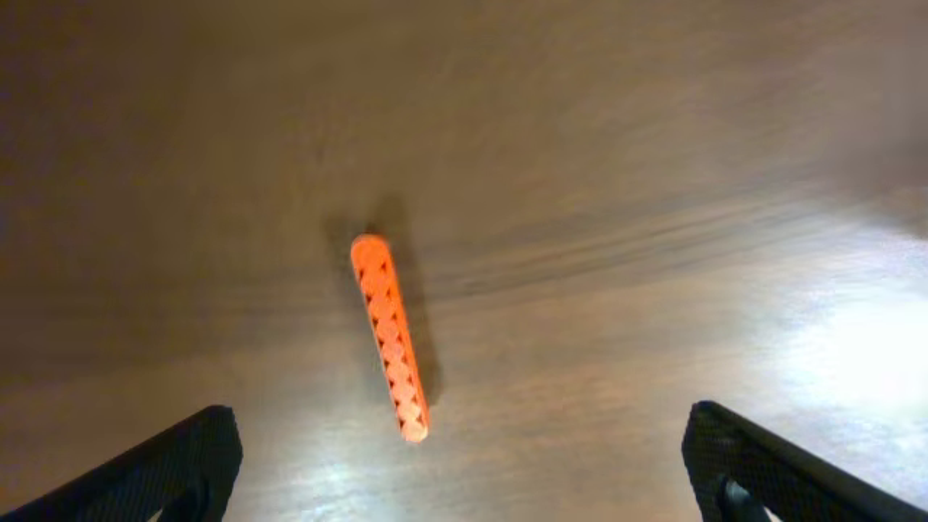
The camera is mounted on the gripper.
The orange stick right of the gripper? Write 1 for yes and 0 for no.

0

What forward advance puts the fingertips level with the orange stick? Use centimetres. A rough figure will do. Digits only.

13

